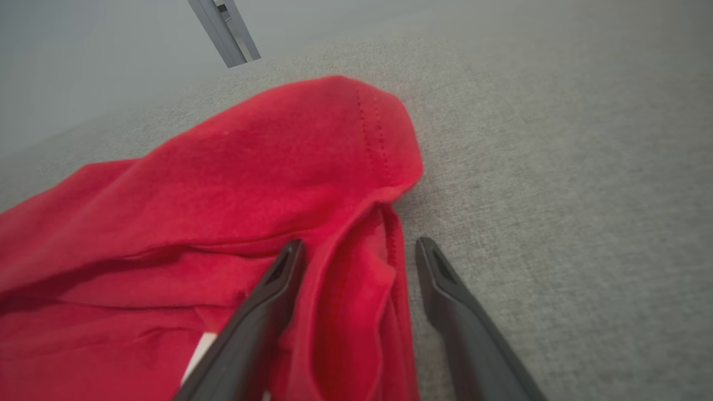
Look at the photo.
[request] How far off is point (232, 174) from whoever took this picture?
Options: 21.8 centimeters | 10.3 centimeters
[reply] 10.3 centimeters
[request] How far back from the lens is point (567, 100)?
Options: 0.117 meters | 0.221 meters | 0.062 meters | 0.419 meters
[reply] 0.117 meters
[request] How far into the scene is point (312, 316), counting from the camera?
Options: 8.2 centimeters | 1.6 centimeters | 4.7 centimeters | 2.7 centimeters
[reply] 8.2 centimeters
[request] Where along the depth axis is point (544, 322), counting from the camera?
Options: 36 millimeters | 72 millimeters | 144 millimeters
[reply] 72 millimeters
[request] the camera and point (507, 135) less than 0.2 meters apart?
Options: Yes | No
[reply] Yes
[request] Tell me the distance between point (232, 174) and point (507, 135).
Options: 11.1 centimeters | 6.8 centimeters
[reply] 11.1 centimeters
